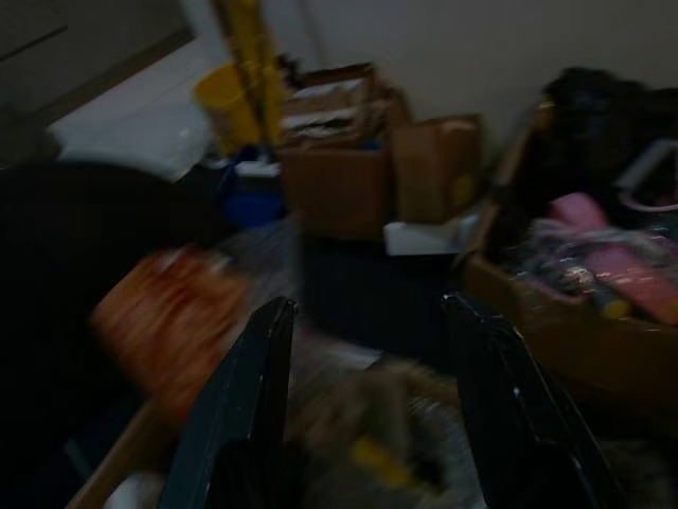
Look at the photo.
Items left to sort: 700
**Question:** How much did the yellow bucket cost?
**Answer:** Can't tell from the photo.

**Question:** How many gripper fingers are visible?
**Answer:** Two.

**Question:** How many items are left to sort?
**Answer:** 700 items.

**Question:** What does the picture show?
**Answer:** A dim, blurry view past two dark gripper fingers, with an orange-red item, cardboard boxes of assorted things and a yellow container near a wall.

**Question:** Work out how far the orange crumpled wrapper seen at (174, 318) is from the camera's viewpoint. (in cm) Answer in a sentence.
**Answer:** The distance from the camera to the orange crumpled wrapper seen at (174, 318) is 30.4 cm.

